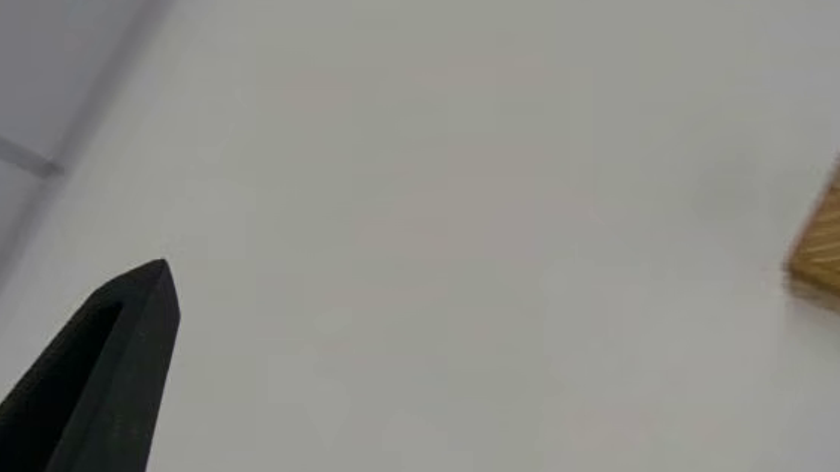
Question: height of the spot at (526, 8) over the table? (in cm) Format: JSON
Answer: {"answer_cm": 0.0}

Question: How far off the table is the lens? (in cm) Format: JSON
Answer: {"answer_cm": 43.7}

